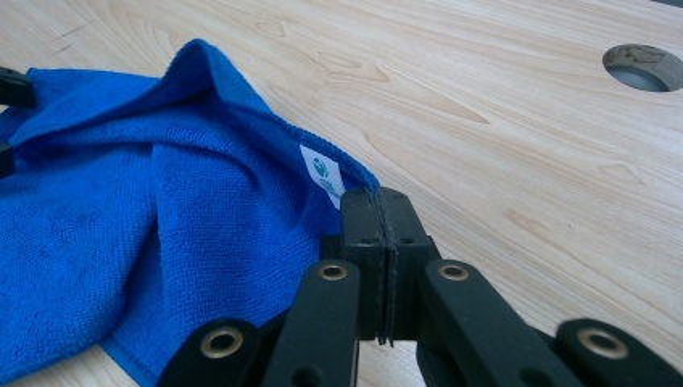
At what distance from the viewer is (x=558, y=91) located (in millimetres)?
224

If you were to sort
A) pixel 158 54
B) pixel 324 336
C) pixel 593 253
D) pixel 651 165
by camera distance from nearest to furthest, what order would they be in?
pixel 324 336 < pixel 593 253 < pixel 651 165 < pixel 158 54

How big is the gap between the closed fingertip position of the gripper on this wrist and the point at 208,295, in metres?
0.083

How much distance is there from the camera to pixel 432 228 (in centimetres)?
17.7

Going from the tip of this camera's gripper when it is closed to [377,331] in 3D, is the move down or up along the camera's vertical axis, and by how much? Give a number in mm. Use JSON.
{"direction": "down", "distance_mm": 25}

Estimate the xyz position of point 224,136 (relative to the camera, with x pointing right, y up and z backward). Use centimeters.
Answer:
(-6.0, 2.9, -18.1)

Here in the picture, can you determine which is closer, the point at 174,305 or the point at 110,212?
the point at 174,305

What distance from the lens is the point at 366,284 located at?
79 mm

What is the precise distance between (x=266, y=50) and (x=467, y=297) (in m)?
0.256

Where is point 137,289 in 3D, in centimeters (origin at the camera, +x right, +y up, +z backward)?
(-9.8, -4.6, -16.7)

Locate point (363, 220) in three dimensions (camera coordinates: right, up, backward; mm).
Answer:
(6, -7, -89)

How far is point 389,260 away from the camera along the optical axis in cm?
7.9

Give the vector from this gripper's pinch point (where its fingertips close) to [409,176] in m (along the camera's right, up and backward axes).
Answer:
(0.030, 0.016, -0.083)

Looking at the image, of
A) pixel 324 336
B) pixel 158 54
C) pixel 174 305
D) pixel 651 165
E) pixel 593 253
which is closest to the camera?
pixel 324 336

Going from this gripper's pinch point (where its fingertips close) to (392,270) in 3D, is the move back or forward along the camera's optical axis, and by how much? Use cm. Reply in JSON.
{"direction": "back", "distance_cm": 3.4}

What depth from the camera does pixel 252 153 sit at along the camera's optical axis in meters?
0.179

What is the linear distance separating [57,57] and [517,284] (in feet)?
1.215

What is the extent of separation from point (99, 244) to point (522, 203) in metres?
0.214

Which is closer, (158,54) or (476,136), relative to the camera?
(476,136)

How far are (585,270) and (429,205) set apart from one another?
0.250 ft

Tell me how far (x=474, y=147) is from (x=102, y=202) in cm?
20.8

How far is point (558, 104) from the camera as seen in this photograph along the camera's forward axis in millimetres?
218

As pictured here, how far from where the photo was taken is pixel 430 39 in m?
0.262

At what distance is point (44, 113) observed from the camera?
20.4 centimetres

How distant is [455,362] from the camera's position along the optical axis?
0.061m

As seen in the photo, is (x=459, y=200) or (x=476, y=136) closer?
(x=459, y=200)

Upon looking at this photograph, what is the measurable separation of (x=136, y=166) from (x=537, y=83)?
0.823 feet
